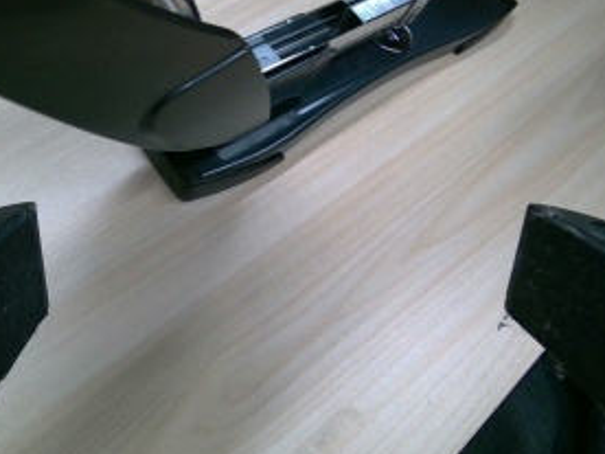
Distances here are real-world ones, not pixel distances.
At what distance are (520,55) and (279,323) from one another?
0.22 m

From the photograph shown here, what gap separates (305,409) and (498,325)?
0.10 m

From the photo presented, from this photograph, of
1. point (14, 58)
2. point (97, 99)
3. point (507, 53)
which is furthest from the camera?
point (507, 53)

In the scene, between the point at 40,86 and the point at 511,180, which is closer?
the point at 40,86

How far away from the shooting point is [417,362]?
20.0cm

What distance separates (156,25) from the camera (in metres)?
0.09

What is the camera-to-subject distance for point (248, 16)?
0.24m

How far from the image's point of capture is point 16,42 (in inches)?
2.94

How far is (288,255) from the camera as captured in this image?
0.20 metres

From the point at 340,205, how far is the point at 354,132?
41 millimetres

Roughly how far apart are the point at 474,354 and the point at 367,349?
0.05 meters

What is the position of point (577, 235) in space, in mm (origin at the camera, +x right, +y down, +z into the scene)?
(44, 1, 83)

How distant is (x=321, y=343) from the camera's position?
19.0cm

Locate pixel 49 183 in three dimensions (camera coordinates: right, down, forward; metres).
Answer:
(-0.101, -0.017, 0.178)

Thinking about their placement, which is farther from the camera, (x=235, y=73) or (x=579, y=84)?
(x=579, y=84)

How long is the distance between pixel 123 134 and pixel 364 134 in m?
0.14

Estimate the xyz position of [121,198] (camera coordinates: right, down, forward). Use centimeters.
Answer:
(-7.3, -1.1, 18.5)

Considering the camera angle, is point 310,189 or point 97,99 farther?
point 310,189

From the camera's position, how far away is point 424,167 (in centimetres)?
23.9

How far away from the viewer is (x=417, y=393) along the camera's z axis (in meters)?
0.20

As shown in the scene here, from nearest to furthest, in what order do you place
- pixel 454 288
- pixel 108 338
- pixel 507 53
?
1. pixel 108 338
2. pixel 454 288
3. pixel 507 53

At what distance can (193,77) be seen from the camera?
0.380 feet

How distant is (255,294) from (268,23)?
14.3cm
